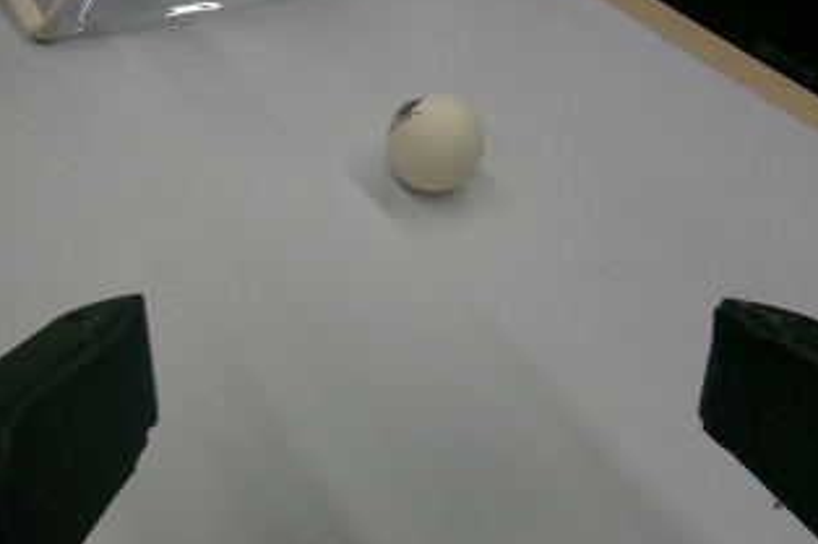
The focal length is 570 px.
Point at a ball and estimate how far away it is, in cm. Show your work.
Pixel: (433, 139)
Endpoints: (436, 95), (436, 193)
Size in the image = 193 - 95 = 98 px
True size ≈ 3.8 cm
Depth = focal length · true size / size in the image = 570 · 3.8 / 98 = 22.1 cm
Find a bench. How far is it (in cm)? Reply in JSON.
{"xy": [259, 360], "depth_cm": 18.2}
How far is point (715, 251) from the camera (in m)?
0.25
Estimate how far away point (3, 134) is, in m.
0.23
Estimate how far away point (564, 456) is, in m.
0.18
